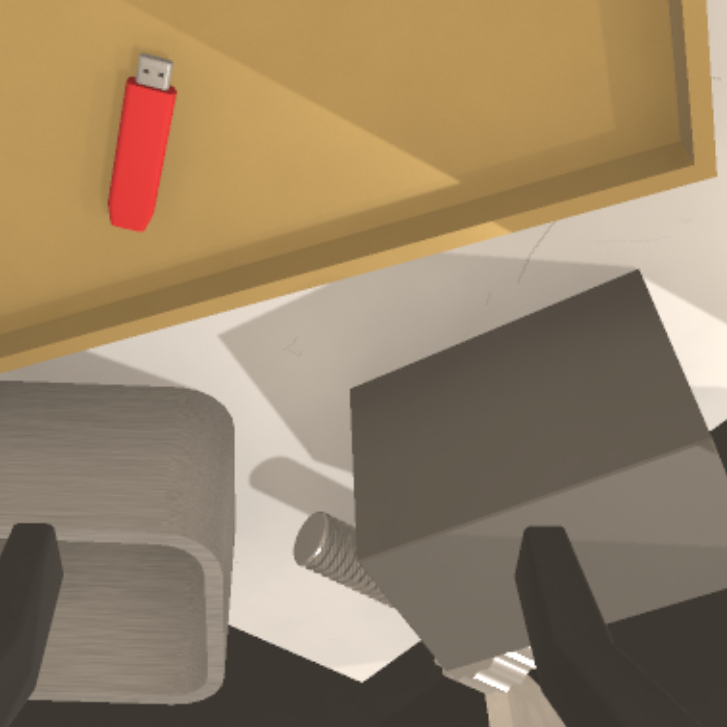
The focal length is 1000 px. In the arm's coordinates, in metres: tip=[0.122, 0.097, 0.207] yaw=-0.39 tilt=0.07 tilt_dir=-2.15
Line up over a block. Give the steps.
Block: at (543, 452)
Where the gripper would land: (299, 101)
Offset right in the image ≈ 0.064 m
Offset up in the image ≈ -0.070 m
Image right, in the arm's axes = (cos(yaw), sin(yaw)) = (cos(-0.39), sin(-0.39)) = (0.925, -0.380)
Image up, in the arm's axes = (-sin(yaw), cos(yaw)) = (0.380, 0.925)
Move = offset right × image right + offset up × image up = 0.064 × (0.925, -0.380) + (-0.070) × (0.380, 0.925) = (0.033, -0.089) m
New position = tip + move = (0.122, 0.097) + (0.033, -0.089) = (0.155, 0.008) m
Length of the move = √(0.033² + (-0.089)²) = 0.095 m
Lined up to begin with (within 0.02 m)? 0.095 ≥ 0.02, so no
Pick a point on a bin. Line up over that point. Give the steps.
Bin: at (91, 493)
Where the gripper would land: (299, 101)
Offset right in the image ≈ -0.057 m
Offset up in the image ≈ -0.097 m
Image right, in the arm's axes = (cos(yaw), sin(yaw)) = (cos(-0.39), sin(-0.39)) = (0.925, -0.380)
Image up, in the arm's axes = (-sin(yaw), cos(yaw)) = (0.380, 0.925)
Move = offset right × image right + offset up × image up = -0.057 × (0.925, -0.380) + (-0.097) × (0.380, 0.925) = (-0.090, -0.068) m
New position = tip + move = (0.122, 0.097) + (-0.090, -0.068) = (0.032, 0.029) m
Length of the move = √((-0.090)² + (-0.068)²) = 0.113 m
Lined up to begin with (within 0.02 m)? 0.113 ≥ 0.02, so no
